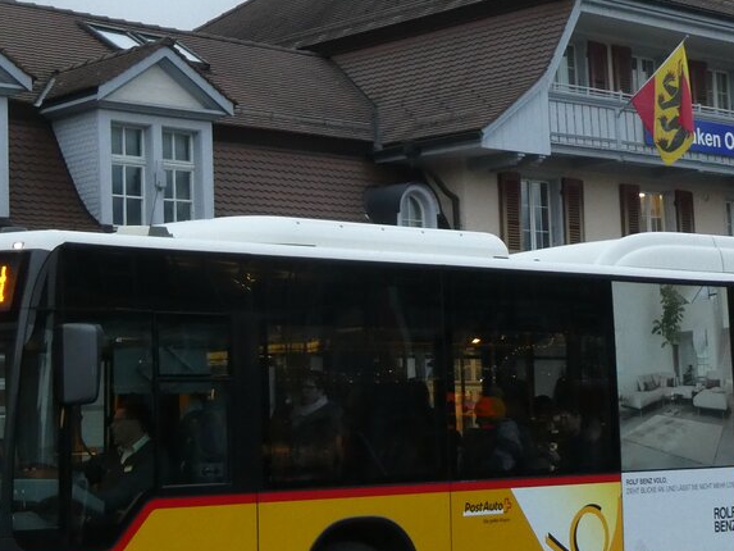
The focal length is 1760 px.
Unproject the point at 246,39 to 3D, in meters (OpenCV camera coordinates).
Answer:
(-2.73, -5.36, 39.99)

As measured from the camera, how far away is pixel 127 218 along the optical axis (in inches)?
1031

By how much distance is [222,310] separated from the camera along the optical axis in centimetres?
1105

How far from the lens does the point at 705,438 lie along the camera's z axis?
14.2 metres

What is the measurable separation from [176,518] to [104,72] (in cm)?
1638

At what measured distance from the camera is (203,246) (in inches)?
435

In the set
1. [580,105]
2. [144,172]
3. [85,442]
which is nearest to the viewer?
[85,442]

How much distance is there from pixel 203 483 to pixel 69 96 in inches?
638

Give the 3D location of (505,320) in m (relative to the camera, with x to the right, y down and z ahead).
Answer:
(1.01, 0.33, 12.90)

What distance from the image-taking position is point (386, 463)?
1186cm

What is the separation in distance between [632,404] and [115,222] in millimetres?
13756

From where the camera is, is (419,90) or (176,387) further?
(419,90)

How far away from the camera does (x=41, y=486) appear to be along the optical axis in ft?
32.7

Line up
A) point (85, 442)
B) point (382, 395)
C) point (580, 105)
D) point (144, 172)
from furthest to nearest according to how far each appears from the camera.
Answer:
point (580, 105)
point (144, 172)
point (382, 395)
point (85, 442)

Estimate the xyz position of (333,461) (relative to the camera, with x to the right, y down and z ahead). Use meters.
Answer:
(-0.22, 1.22, 11.55)

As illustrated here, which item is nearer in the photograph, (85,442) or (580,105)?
(85,442)

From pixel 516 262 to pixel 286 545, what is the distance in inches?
123

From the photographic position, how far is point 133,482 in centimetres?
1034

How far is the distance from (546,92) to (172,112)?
284 inches

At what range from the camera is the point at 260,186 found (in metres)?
28.2

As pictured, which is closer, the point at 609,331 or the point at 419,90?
the point at 609,331

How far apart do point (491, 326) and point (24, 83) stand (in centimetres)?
1398

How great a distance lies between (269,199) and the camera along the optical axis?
28137 millimetres
